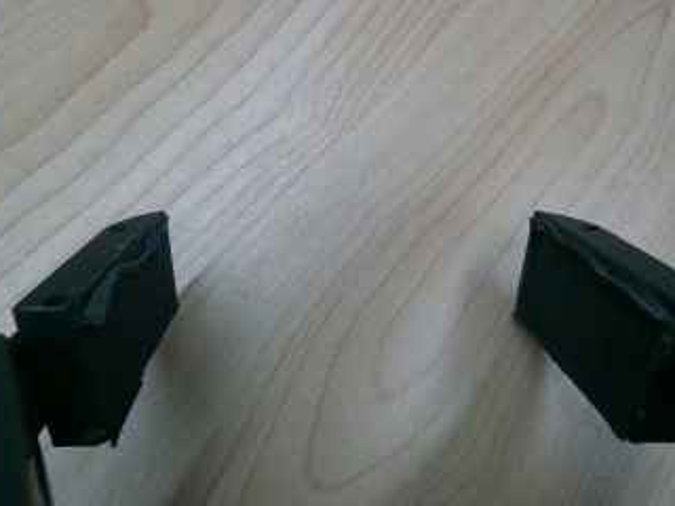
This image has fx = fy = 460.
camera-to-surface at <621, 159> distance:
12.1 centimetres.
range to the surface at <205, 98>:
12.2 centimetres.
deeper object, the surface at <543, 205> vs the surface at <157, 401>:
The surface at <543, 205>.
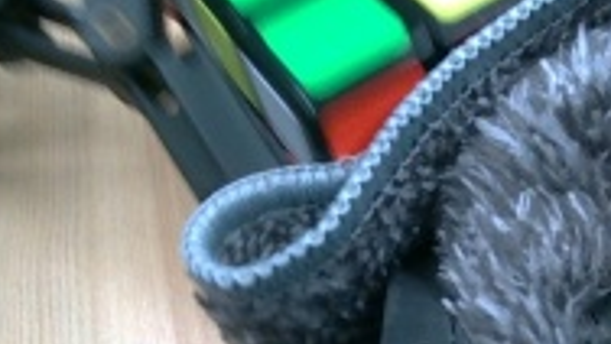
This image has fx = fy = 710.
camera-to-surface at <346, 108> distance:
9.3 centimetres.
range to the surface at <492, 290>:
7.8 centimetres.
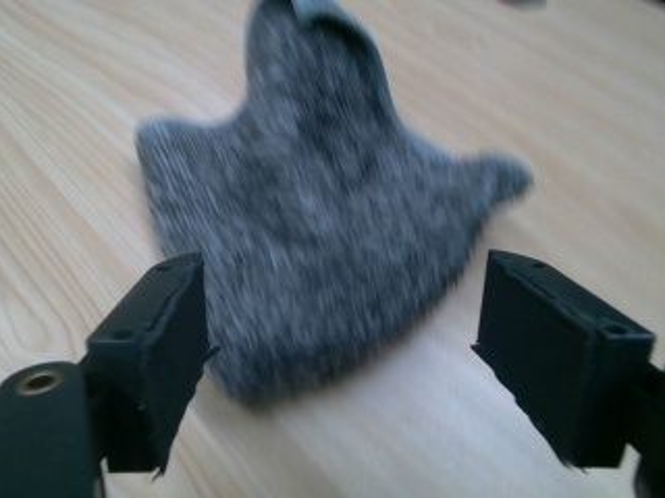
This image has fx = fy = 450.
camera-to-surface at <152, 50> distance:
25.3 centimetres.
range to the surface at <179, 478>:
14.1 centimetres.
